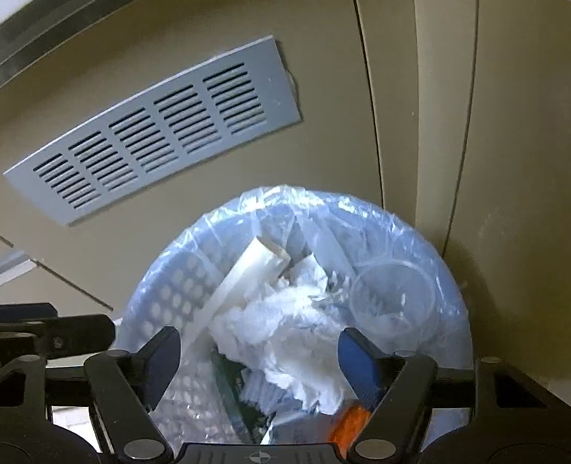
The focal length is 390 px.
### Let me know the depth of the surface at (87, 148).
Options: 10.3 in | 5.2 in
10.3 in

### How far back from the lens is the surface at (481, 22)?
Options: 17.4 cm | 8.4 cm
17.4 cm

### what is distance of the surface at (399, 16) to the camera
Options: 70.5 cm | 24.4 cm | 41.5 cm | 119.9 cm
24.4 cm

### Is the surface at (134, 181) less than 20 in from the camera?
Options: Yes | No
Yes

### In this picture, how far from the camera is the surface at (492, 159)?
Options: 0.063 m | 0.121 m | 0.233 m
0.233 m

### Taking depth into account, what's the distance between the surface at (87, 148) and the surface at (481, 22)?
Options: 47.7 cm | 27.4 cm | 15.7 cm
27.4 cm

